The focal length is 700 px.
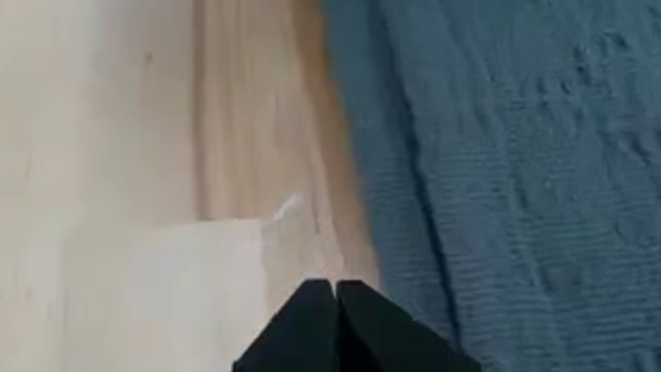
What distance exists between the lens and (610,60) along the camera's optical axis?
7.11 inches

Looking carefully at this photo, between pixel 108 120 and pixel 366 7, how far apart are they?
0.076 meters

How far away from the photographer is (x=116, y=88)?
0.180 metres

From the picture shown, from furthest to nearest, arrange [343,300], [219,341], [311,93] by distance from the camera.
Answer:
[311,93] → [219,341] → [343,300]

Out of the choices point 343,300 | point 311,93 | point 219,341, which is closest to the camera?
point 343,300

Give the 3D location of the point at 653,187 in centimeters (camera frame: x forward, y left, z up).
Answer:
(16.1, -7.1, 0.0)

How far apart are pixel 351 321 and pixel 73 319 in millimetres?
83

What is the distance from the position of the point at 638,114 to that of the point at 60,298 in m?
0.140

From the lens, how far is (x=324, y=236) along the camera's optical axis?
0.512ft

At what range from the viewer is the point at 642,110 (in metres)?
0.172

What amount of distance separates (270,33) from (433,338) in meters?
0.125

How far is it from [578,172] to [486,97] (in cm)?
2.9

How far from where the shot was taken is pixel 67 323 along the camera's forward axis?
0.145 metres

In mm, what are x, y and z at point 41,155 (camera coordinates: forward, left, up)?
(169, 73, 8)

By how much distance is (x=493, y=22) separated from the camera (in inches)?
7.43

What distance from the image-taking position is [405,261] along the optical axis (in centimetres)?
15.3

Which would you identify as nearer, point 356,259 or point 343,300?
point 343,300

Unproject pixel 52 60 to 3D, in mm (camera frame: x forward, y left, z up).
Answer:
(186, 77, 34)

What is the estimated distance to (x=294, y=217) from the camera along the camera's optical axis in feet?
0.521

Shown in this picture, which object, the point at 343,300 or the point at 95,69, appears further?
the point at 95,69

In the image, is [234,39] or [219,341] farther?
[234,39]

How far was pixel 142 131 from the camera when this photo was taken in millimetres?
172

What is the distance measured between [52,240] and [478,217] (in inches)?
3.82
